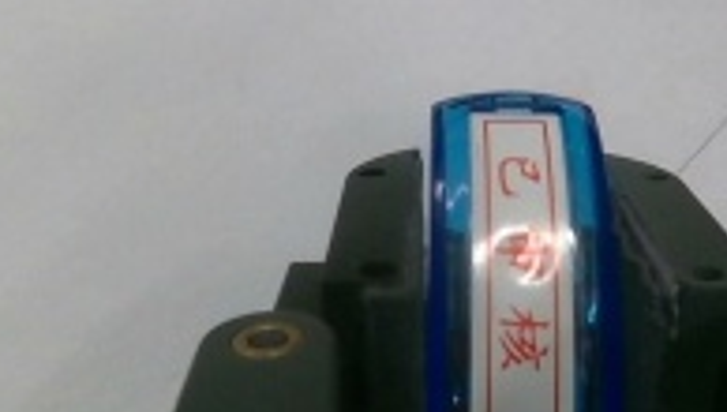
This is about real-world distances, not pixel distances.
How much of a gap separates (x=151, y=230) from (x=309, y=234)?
0.028 metres

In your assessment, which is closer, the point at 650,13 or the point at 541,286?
the point at 541,286

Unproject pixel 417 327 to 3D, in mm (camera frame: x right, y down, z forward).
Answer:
(6, 12, 82)

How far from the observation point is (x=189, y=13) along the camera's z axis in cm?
17.3

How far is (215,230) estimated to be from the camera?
15.1 centimetres

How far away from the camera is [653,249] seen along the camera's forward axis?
0.282 ft

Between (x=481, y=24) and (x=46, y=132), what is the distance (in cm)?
8.6

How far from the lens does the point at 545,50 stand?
163 mm

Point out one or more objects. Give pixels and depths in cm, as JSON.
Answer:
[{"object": "blue stamp", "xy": [519, 316], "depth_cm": 8.6}]

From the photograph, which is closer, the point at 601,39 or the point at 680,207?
the point at 680,207

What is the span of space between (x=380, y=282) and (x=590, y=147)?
0.101 feet

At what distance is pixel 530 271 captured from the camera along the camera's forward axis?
88 millimetres

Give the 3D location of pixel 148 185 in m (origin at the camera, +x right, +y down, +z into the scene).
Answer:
(-0.039, -0.003, 0.156)

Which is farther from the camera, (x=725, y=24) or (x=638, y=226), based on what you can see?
(x=725, y=24)

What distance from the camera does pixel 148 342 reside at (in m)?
0.143

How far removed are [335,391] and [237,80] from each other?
0.342 feet

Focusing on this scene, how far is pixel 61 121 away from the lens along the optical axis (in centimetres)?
16.3

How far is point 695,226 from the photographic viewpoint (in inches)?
3.56
